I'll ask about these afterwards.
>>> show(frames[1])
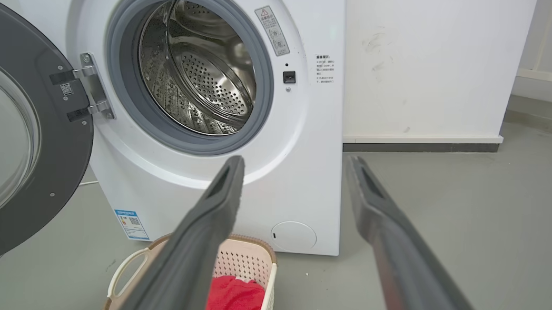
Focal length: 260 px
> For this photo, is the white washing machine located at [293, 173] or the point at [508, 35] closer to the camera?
The white washing machine located at [293, 173]
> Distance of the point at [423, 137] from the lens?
Around 106.0cm
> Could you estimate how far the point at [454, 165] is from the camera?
Around 98.9cm
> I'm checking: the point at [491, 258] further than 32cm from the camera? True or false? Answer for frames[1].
True
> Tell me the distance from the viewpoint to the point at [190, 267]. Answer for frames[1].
Around 6.7cm
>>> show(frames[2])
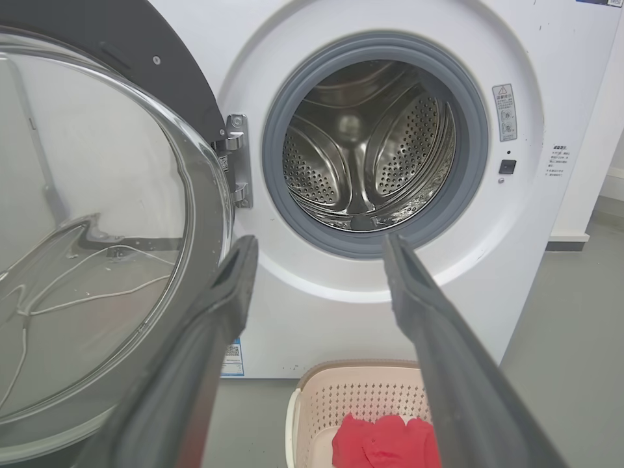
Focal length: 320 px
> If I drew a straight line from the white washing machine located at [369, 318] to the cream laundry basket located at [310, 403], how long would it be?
Around 17.7cm
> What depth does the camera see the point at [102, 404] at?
Around 29.1cm
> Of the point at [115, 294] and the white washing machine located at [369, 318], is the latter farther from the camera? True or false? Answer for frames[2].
True
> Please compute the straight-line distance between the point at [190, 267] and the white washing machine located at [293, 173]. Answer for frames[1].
Around 49.3cm
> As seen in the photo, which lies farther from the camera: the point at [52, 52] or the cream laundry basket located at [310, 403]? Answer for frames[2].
The cream laundry basket located at [310, 403]
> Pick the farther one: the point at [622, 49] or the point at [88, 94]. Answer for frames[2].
The point at [622, 49]
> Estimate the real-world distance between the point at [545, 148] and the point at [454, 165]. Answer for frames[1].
Around 46.3cm
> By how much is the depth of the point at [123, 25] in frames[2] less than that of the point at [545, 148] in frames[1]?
74.9cm
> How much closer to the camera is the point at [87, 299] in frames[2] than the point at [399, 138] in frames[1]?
76.3cm
